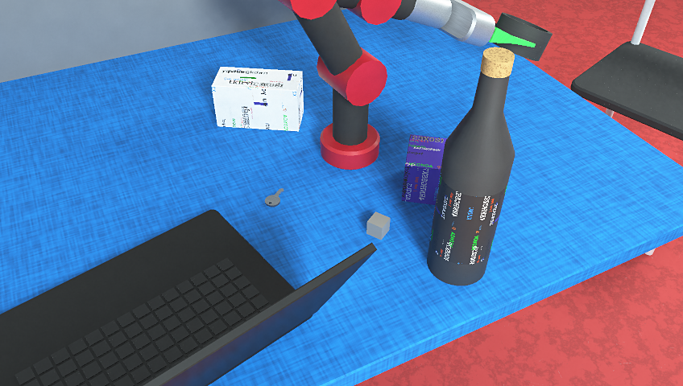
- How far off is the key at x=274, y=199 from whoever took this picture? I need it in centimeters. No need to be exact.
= 87
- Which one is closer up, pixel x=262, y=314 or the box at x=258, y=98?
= pixel x=262, y=314
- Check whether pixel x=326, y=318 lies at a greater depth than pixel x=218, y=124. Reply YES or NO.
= NO
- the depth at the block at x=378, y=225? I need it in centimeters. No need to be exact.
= 80
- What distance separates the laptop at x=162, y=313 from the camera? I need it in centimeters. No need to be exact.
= 71
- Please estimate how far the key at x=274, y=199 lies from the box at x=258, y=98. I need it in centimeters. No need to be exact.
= 19
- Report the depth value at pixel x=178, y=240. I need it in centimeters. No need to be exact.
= 80
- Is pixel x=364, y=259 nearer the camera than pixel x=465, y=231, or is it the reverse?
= pixel x=364, y=259
